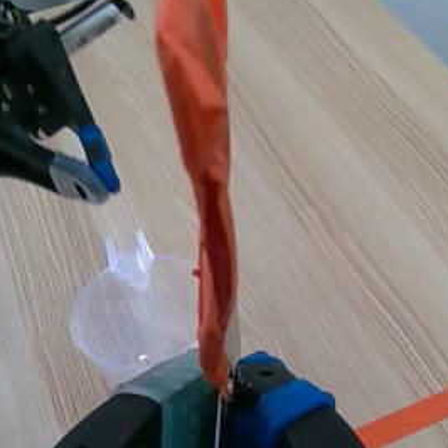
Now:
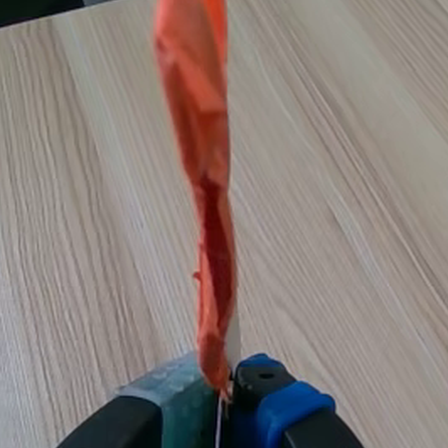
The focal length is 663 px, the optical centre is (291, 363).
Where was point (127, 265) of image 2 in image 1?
hidden
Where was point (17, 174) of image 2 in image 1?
out of view
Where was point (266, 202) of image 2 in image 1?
[170, 133]
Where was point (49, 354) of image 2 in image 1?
[15, 235]
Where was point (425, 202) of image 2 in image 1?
[284, 125]
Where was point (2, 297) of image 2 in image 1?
out of view
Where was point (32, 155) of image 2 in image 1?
out of view
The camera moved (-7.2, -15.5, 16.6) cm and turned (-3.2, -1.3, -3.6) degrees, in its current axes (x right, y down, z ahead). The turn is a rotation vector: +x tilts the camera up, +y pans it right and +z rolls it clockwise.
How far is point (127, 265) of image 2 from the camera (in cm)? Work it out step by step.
Match in image 1: hidden, so can't triangulate
Estimated depth ≈ 44.8 cm
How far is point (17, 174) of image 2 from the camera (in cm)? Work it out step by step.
Match in image 1: out of view, so can't triangulate
Estimated depth ≈ 49.4 cm
